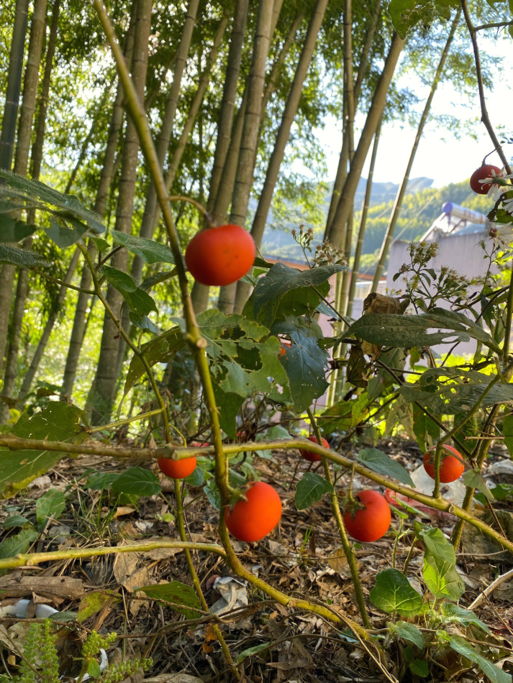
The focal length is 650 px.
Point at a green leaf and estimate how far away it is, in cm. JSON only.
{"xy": [419, 328], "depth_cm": 37.6}
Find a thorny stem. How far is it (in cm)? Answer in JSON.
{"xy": [341, 528], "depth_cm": 38.7}
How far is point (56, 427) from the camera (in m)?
0.375
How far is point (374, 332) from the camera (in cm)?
37.6
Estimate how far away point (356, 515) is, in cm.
37.5
